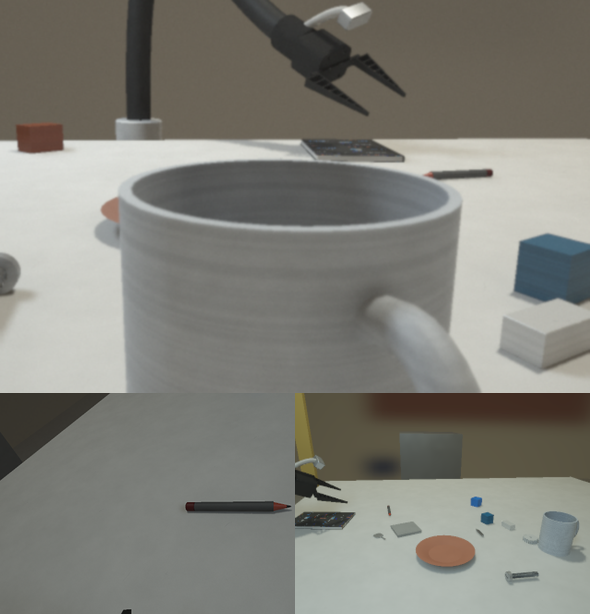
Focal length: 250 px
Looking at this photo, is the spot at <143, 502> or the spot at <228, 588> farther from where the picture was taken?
The spot at <143, 502>.

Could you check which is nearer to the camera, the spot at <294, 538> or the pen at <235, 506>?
The spot at <294, 538>.

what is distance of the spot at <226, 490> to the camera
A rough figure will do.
~302 mm.

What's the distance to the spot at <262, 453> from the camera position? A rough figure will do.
~334 mm.

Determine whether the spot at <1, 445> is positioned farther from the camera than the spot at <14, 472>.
Yes.

